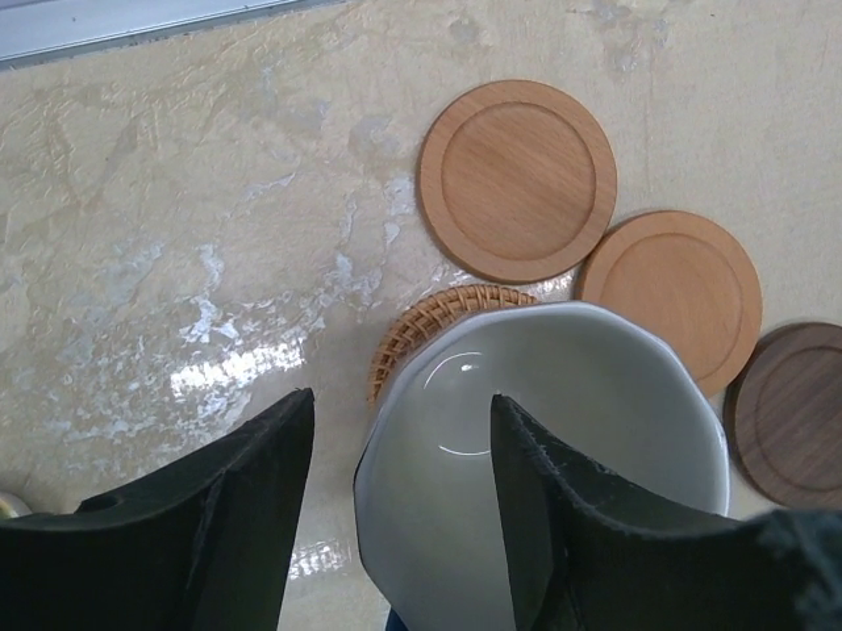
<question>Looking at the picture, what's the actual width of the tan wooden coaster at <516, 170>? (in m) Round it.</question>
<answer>0.09 meters</answer>
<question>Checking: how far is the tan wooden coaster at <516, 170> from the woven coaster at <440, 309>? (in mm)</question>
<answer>70 millimeters</answer>
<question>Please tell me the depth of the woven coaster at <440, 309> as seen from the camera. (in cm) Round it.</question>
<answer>22 centimeters</answer>
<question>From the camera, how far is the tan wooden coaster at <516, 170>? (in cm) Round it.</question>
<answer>23 centimeters</answer>
